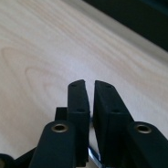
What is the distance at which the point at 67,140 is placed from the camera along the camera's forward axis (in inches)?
2.54

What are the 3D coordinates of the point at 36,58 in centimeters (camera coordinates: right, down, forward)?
(-3.9, -2.1, 15.9)

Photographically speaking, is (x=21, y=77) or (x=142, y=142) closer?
(x=142, y=142)

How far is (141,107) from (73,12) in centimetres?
10.9

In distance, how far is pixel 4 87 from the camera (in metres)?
0.14

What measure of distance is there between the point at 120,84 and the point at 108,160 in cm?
7.9

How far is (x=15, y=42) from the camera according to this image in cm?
16.6

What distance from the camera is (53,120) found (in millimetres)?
132

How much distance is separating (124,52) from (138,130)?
10.5 cm

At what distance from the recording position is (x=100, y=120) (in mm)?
86

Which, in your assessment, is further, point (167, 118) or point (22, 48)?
point (22, 48)

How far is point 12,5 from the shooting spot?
190mm

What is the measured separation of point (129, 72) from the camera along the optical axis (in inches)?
6.16

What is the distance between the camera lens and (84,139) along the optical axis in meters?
0.08

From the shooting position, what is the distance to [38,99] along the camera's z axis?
0.14 m

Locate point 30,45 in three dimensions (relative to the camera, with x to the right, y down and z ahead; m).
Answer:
(-0.045, -0.033, 0.165)

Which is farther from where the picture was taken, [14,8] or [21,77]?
[14,8]

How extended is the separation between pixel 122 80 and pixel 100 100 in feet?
0.23

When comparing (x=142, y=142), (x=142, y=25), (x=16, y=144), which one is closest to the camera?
(x=142, y=142)

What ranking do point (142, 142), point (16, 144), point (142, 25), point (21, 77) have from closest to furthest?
point (142, 142)
point (16, 144)
point (21, 77)
point (142, 25)

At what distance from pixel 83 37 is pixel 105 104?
0.341 feet

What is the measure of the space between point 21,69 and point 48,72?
2.2 cm

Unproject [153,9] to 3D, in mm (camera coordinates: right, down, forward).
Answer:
(52, -56, 154)
